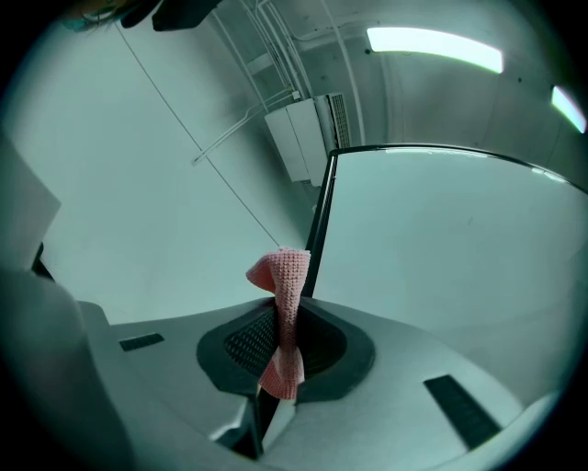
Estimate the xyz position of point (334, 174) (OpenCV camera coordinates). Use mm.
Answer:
(76, -99, 226)

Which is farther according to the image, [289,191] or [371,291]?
[289,191]

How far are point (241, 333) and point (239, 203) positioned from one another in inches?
52.19

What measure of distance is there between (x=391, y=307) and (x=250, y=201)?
1442mm

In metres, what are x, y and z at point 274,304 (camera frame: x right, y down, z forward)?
(-0.012, 0.052, 0.090)

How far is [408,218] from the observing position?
0.129 meters

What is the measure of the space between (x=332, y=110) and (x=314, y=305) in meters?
1.501

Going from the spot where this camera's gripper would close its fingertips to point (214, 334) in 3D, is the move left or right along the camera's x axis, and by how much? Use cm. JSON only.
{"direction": "left", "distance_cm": 2.9}

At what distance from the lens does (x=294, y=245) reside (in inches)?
91.26

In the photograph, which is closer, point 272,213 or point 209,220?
point 209,220

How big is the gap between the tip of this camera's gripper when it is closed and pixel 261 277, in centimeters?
2.4

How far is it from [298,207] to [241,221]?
1.312 metres

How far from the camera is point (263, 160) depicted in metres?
1.548

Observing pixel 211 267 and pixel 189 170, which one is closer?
pixel 189 170

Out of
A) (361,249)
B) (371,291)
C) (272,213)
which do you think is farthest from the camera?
(272,213)

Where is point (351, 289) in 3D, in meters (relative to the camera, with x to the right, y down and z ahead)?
(0.054, 0.052, 0.114)

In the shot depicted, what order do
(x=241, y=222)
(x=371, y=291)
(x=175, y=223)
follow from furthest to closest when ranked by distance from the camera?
1. (x=241, y=222)
2. (x=175, y=223)
3. (x=371, y=291)

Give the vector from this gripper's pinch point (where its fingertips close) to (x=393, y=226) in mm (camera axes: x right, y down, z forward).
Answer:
(118, -58, 24)

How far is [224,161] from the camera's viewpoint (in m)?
1.072

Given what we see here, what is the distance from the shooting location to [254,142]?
4.595 ft

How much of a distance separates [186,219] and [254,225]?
72.2 centimetres

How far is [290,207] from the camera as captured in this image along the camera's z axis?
216.9 cm

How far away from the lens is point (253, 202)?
1.431 meters

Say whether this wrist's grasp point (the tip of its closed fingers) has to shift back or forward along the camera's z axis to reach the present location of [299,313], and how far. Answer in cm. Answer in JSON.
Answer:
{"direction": "back", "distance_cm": 1.8}

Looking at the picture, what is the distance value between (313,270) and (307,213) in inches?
105.93

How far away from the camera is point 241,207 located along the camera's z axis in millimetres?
1283

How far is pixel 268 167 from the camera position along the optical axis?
65.07 inches
